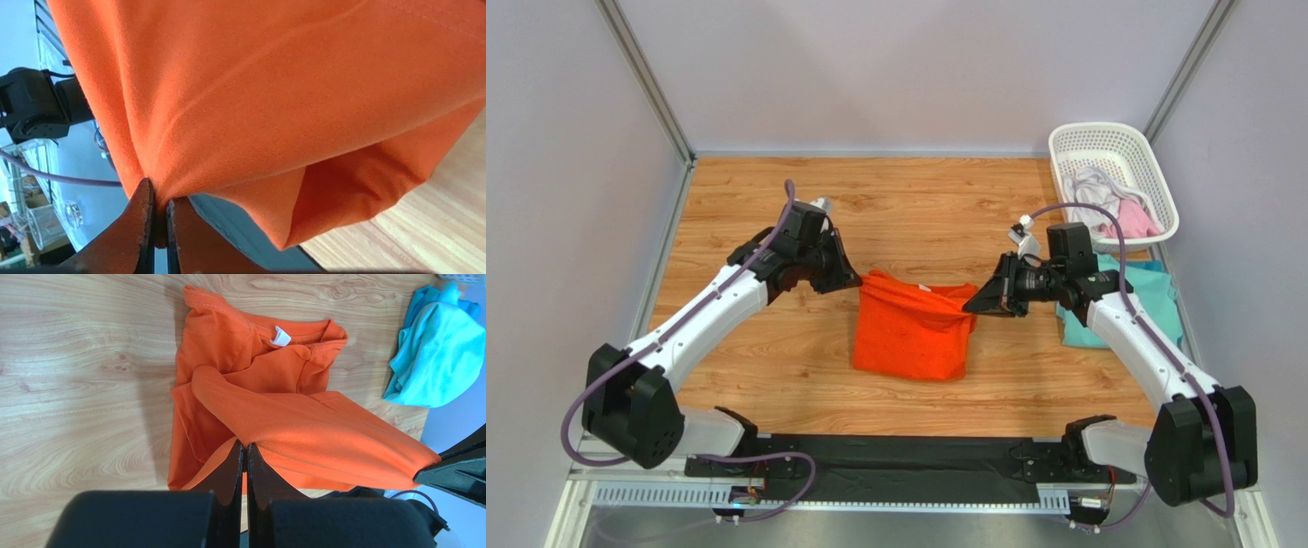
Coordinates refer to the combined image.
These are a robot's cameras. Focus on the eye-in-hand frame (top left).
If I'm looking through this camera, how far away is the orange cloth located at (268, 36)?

about 16.3 centimeters

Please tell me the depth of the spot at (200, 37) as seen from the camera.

about 16.0 centimeters

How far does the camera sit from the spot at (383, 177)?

about 25.9 centimeters

